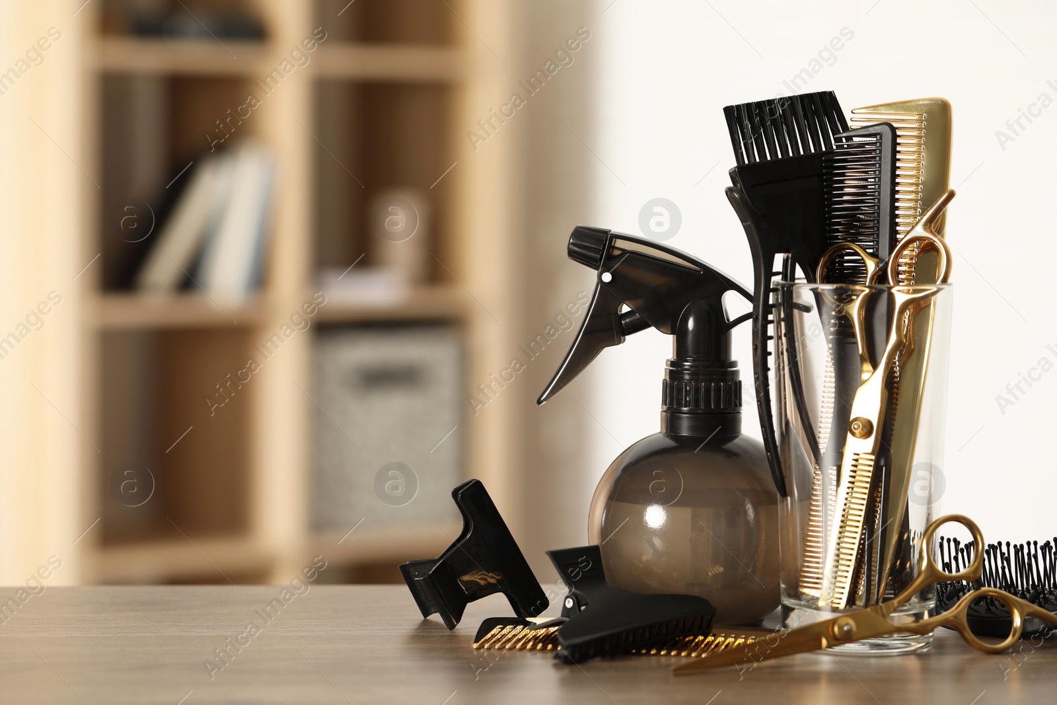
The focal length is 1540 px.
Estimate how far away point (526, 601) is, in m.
0.658
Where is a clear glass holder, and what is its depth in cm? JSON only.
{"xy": [859, 447], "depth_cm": 58.6}
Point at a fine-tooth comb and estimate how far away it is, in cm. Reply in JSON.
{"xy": [910, 204], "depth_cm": 60.1}
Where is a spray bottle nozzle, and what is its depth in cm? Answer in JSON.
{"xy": [662, 308], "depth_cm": 64.4}
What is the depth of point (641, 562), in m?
0.637
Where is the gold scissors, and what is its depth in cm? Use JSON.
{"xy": [874, 393], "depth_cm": 58.2}
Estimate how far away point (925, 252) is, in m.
0.600
